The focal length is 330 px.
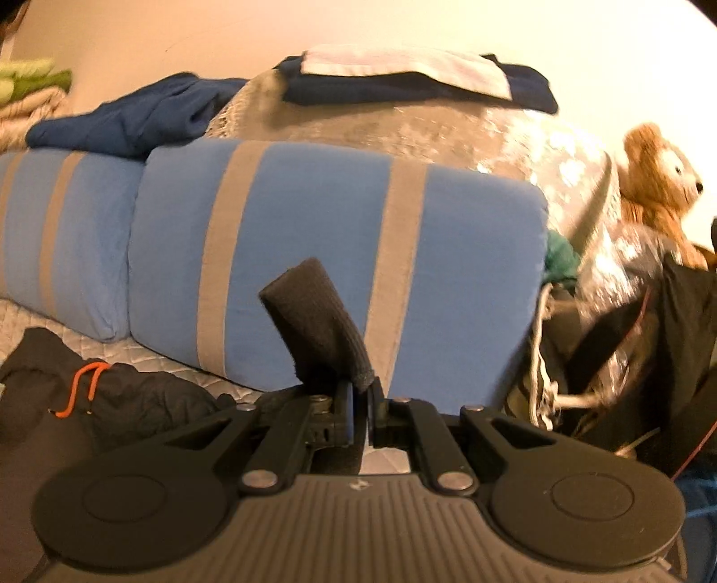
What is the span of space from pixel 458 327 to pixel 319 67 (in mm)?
376

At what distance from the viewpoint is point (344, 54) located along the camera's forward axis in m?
0.362

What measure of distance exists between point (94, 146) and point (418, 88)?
0.562 meters

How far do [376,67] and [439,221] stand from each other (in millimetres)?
232

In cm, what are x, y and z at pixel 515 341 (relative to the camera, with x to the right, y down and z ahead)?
(17.1, 4.0, 33.0)

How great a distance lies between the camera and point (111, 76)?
0.641 metres

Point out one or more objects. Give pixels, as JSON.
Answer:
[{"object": "teddy bear", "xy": [659, 188]}, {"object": "ribbed cuff", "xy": [318, 328]}]

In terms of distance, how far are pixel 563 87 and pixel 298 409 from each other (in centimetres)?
66.2

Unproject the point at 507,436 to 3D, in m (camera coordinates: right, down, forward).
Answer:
(0.039, 0.034, 0.075)

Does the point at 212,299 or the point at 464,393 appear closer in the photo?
the point at 464,393

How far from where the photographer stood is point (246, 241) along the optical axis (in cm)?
39.9

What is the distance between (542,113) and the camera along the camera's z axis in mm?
349

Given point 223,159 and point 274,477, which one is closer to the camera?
point 274,477

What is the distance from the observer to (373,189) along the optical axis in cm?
35.4

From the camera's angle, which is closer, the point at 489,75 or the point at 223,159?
the point at 489,75

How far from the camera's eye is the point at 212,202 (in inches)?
15.98

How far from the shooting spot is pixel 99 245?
42.2 cm

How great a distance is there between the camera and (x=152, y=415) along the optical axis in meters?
0.315
